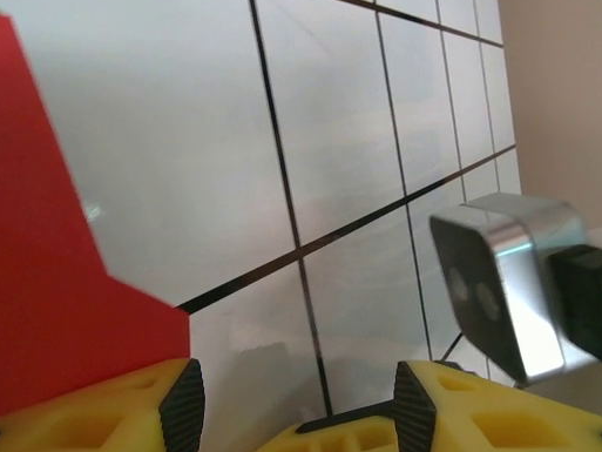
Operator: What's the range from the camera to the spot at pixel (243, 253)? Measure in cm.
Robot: Roughly 14.6 cm.
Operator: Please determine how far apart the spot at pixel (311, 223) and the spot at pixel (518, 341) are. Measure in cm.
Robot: About 8.5 cm, straight-line.
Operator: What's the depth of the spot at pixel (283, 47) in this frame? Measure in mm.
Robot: The camera is 168 mm from the spot at pixel (283, 47).
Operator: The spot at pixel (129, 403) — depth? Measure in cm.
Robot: Roughly 7.3 cm.
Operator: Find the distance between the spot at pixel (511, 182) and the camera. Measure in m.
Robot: 0.453 m or so.
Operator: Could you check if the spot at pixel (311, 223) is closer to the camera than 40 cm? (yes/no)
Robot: Yes
